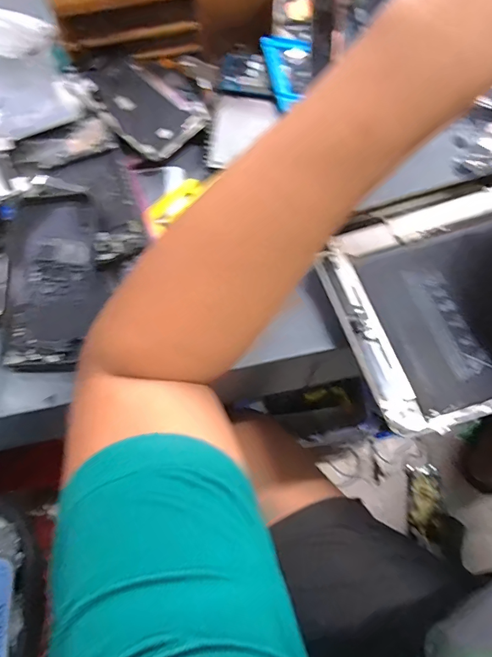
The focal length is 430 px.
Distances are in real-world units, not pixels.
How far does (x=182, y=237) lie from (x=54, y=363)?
17.2cm

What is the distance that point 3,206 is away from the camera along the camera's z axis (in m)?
0.337

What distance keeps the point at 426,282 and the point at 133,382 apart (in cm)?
23.2

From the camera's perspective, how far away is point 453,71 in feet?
0.597

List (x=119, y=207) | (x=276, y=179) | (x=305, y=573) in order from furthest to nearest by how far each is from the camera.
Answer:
(x=305, y=573), (x=119, y=207), (x=276, y=179)

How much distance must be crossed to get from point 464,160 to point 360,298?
181 millimetres

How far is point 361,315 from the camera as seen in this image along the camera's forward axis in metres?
0.324

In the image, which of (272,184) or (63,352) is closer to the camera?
(272,184)

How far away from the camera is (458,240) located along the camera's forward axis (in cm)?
34.4

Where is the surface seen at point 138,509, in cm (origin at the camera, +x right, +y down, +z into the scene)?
(-4.5, 7.5, 18.1)

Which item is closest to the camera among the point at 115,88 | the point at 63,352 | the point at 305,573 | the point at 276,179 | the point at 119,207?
the point at 276,179

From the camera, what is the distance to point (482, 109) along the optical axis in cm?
40.8

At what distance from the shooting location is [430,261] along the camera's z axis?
339 millimetres

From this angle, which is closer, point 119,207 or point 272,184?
point 272,184

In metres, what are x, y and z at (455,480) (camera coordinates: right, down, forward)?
(0.448, 0.323, 0.978)

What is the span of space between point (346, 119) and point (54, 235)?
0.254 metres

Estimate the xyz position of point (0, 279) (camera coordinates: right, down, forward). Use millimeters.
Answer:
(-203, -40, 338)

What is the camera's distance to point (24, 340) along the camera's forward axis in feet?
1.052

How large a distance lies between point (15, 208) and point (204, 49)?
249 millimetres

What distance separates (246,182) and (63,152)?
9.94 inches

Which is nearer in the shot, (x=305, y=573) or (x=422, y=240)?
(x=422, y=240)

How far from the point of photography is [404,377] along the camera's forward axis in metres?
0.309

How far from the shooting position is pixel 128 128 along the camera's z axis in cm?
38.4
